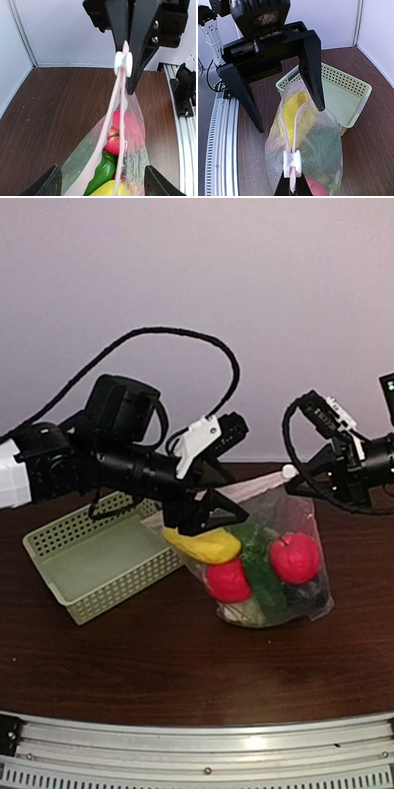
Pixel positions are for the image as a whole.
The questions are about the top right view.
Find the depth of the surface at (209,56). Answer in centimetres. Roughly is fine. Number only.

69

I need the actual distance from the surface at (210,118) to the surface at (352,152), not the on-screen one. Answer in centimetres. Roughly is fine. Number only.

55

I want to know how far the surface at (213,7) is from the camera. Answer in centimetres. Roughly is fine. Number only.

18

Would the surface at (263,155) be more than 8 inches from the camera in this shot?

yes

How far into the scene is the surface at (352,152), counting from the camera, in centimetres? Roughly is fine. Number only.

39

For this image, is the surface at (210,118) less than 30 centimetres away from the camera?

no

